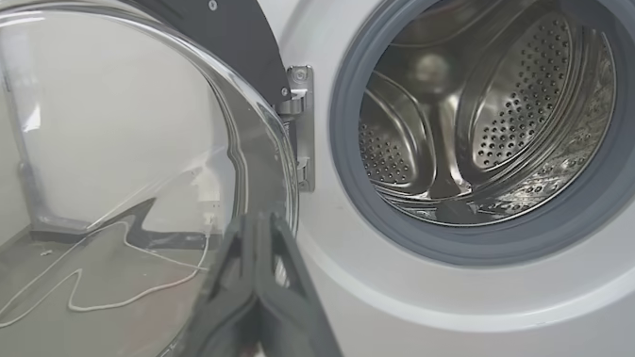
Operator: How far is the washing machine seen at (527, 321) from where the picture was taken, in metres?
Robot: The depth is 0.57 metres.
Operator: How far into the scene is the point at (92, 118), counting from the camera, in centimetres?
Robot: Maybe 27 centimetres.
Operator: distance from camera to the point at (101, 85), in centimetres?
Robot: The camera is 27 centimetres from the point at (101, 85).
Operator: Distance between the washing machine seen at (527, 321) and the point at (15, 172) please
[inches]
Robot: Somewhere around 22 inches.
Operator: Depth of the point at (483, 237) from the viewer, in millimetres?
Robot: Roughly 562 millimetres from the viewpoint.
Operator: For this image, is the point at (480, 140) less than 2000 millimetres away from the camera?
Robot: Yes
